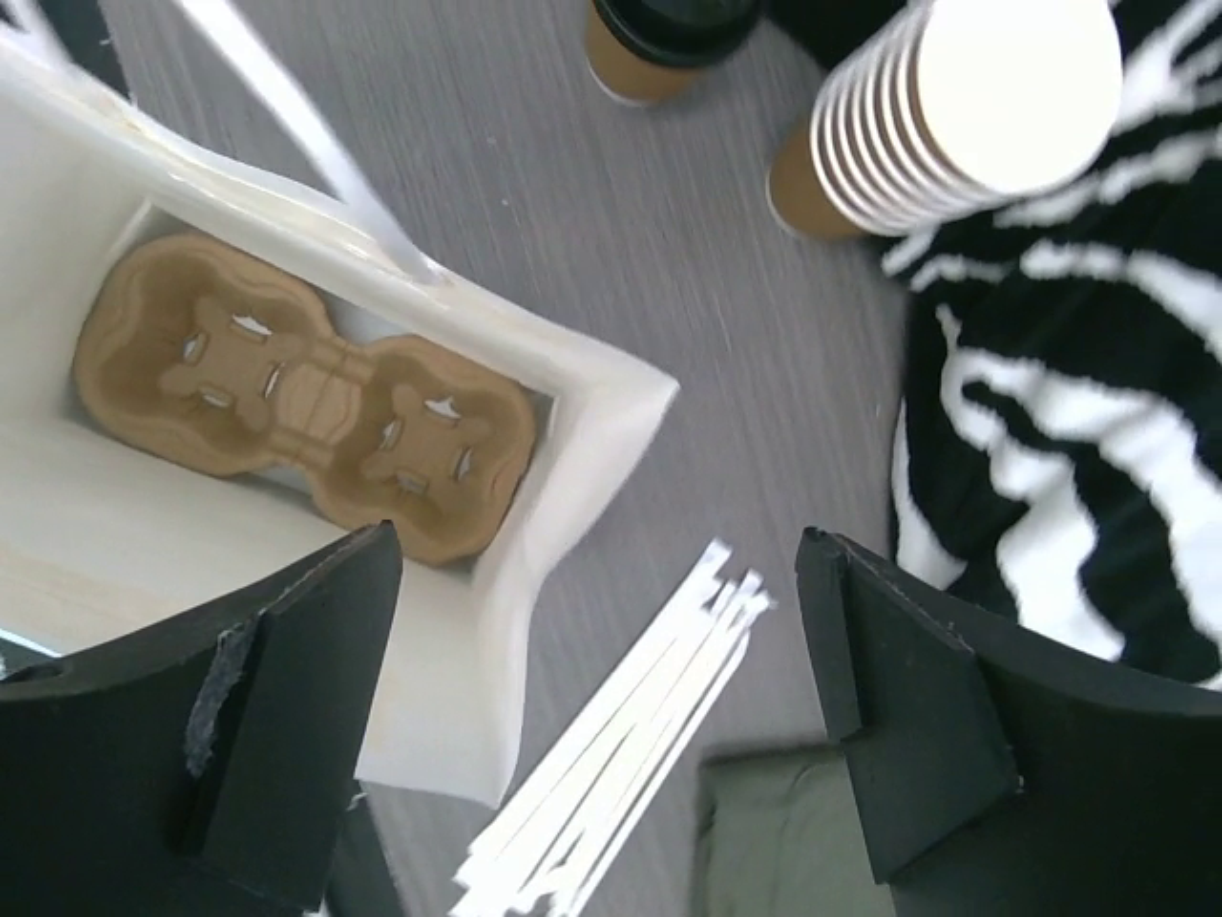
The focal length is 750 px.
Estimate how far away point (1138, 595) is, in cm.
37.7
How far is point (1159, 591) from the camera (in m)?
0.373
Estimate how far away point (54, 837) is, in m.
0.062
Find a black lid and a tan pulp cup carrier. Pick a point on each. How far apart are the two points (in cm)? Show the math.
Black lid: at (669, 33), depth ~ 33.8 cm
Tan pulp cup carrier: at (214, 363), depth ~ 38.2 cm
Difference across the image ~ 27.2 cm
Depth difference = 38.2 - 33.8 = 4.4 cm
Distance = sqrt(difference across the image**2 + depth difference**2) = sqrt(27.2**2 + 4.4**2) = 27.6 cm
